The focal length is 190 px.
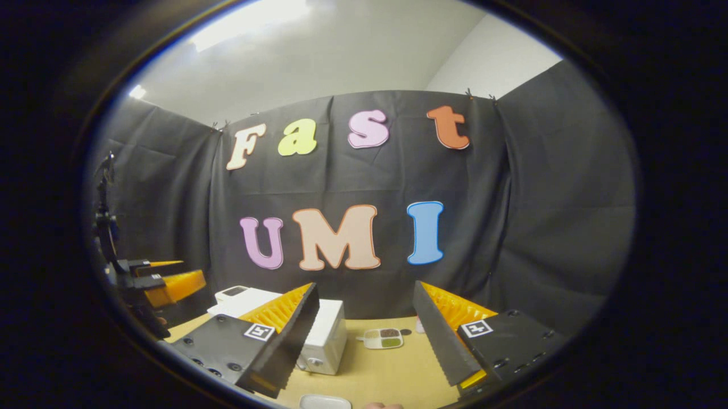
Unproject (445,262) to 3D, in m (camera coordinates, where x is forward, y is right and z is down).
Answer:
(0.711, 0.354, 0.268)

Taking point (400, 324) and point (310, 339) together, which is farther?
point (400, 324)

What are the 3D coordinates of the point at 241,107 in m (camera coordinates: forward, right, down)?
(1.719, -1.739, -1.610)

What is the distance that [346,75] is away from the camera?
63.61 inches

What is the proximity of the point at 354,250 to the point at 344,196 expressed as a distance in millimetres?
256

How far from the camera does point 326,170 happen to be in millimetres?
751

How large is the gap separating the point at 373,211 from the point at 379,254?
0.662 ft

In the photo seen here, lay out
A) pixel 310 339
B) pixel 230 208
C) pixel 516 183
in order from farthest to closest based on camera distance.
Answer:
pixel 230 208 > pixel 516 183 > pixel 310 339

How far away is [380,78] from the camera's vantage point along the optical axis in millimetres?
1680

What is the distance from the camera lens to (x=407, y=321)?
2.267 ft

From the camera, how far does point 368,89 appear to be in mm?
1898

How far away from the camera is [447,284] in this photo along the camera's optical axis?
707 mm

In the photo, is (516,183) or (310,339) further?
(516,183)

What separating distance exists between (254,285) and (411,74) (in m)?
2.707

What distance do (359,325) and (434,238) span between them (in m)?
0.572

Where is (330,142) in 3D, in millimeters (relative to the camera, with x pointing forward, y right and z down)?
(762, -155, -336)

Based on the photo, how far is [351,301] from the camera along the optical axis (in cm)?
73.3

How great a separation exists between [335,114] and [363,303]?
1.026 metres

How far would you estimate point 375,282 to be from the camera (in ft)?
2.386

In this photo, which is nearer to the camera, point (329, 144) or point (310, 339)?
point (310, 339)

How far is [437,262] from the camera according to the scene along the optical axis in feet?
2.362

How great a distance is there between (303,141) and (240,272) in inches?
34.49

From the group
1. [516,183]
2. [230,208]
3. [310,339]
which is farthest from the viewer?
[230,208]
